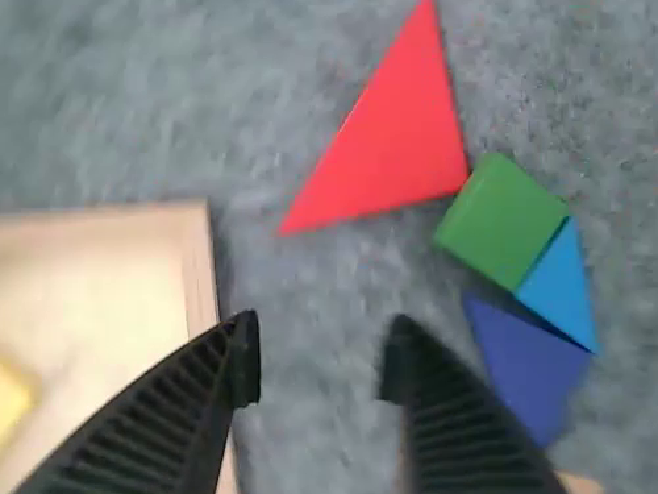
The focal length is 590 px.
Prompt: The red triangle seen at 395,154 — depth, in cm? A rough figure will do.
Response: 20 centimetres

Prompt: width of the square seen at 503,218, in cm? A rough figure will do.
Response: 3 centimetres

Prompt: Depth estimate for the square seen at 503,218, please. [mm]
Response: 204 millimetres

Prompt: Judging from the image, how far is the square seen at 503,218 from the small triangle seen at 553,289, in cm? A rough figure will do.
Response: 3 centimetres

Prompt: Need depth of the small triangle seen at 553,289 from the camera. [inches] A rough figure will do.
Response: 8 inches

